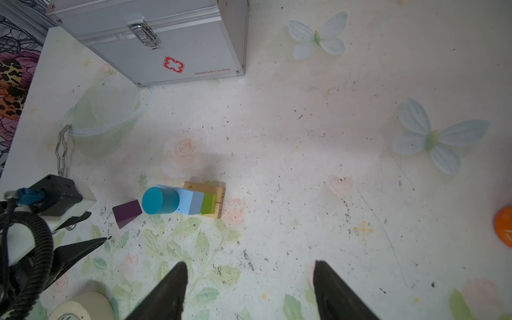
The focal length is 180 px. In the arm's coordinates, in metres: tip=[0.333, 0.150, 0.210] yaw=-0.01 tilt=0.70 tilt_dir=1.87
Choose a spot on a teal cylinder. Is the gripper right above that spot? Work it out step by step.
Teal cylinder: at (160, 199)
Going straight down, the gripper lands at: (280, 228)
Error right in the picture ≈ -0.125 m
Error up in the picture ≈ 0.040 m
Picture right, in the arm's axes = (cos(yaw), sin(yaw)) = (cos(-0.01), sin(-0.01)) = (1.000, -0.010)
Picture up, in the arm's axes = (-sin(yaw), cos(yaw)) = (0.010, 1.000)
Move = error right × picture right + error up × picture up = -0.125 × (1.000, -0.010) + 0.040 × (0.010, 1.000) = (-0.125, 0.041) m
Target = tip + move = (0.333, 0.150) + (-0.125, 0.041) = (0.208, 0.191) m
Distance to move = √((-0.125)² + 0.041²) = 0.132 m
Lined up (within 0.02 m)? 0.132 ≥ 0.02, so no
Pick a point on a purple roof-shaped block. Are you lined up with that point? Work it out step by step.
Purple roof-shaped block: at (127, 211)
Going straight down, the gripper lands at: (280, 228)
Error right in the picture ≈ -0.284 m
Error up in the picture ≈ 0.025 m
Picture right, in the arm's axes = (cos(yaw), sin(yaw)) = (cos(-0.01), sin(-0.01)) = (1.000, -0.010)
Picture up, in the arm's axes = (-sin(yaw), cos(yaw)) = (0.010, 1.000)
Move = error right × picture right + error up × picture up = -0.284 × (1.000, -0.010) + 0.025 × (0.010, 1.000) = (-0.284, 0.028) m
Target = tip + move = (0.333, 0.150) + (-0.284, 0.028) = (0.049, 0.178) m
Distance to move = √((-0.284)² + 0.028²) = 0.285 m
Lined up (within 0.02 m)? 0.285 ≥ 0.02, so no
